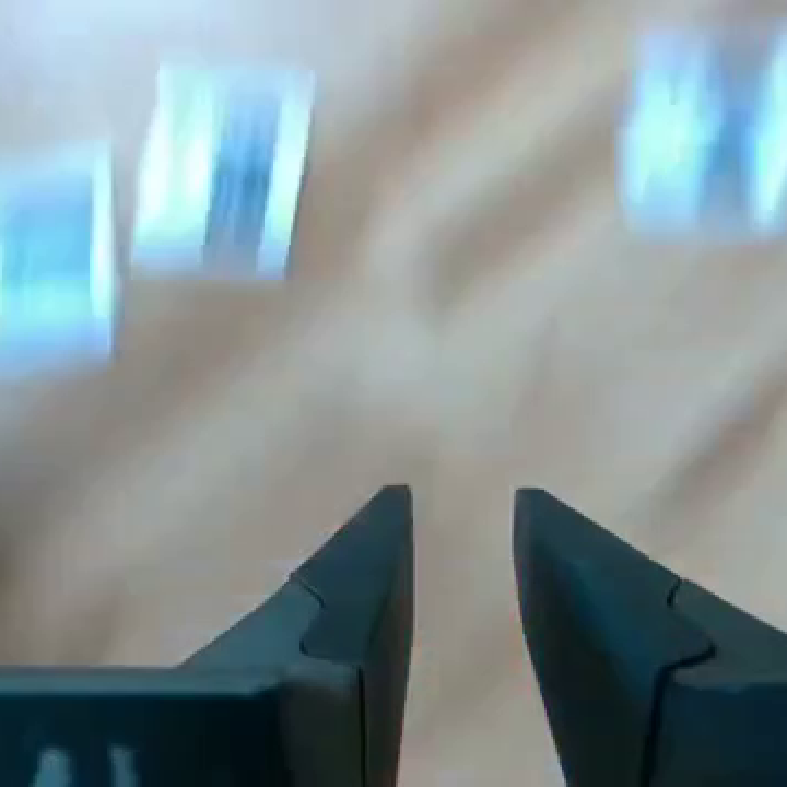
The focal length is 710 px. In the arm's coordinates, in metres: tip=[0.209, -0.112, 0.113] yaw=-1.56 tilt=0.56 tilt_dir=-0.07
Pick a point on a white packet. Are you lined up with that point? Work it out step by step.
White packet: pixel (42, 263)
Spot straight below the gripper: (425, 536)
Offset right in the picture ≈ -0.135 m
Offset up in the picture ≈ 0.094 m
Picture right, in the arm's axes = (cos(yaw), sin(yaw)) = (cos(-1.56), sin(-1.56)) = (0.011, -1.000)
Picture up, in the arm's axes = (-sin(yaw), cos(yaw)) = (1.000, 0.011)
Move = offset right · picture right + offset up · picture up = -0.135 · (0.011, -1.000) + 0.094 · (1.000, 0.011) = (0.093, 0.136) m
New position = tip + move = (0.209, -0.112) + (0.093, 0.136) = (0.302, 0.024) m
Distance to move = √(0.093² + 0.136²) = 0.165 m
Lined up (within 0.02 m)? 0.165 ≥ 0.02, so no
